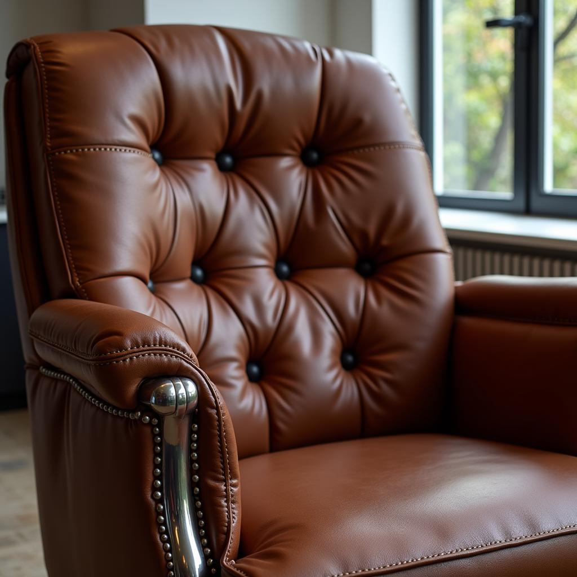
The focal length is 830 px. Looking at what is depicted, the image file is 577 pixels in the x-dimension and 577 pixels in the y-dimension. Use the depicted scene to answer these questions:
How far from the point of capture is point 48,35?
4.27 feet

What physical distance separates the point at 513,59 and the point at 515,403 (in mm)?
1533

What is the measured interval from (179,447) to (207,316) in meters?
0.41

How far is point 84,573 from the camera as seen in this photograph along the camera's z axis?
3.42ft

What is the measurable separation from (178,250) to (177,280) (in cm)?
5

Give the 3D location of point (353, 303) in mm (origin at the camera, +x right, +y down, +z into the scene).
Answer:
(109, 26, 1391)

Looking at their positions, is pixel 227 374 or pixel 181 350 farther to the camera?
pixel 227 374

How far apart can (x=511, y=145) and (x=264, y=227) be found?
1.45 metres

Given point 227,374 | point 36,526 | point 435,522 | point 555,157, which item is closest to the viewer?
point 435,522

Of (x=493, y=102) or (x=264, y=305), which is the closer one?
(x=264, y=305)

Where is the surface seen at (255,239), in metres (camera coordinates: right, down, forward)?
(-0.05, -0.08, 1.38)

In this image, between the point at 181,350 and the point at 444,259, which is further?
the point at 444,259

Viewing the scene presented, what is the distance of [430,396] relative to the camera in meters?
1.36

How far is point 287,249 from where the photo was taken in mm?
1424

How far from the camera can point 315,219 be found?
142cm

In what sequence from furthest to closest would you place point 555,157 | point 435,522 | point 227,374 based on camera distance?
point 555,157 → point 227,374 → point 435,522

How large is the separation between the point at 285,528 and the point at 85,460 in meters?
0.27

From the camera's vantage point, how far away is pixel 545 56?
239cm

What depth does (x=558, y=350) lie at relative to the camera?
121 cm

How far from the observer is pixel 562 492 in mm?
981

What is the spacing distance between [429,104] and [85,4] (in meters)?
1.37

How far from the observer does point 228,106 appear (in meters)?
1.39

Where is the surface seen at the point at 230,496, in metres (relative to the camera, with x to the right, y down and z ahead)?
(-0.06, 0.23, 0.92)
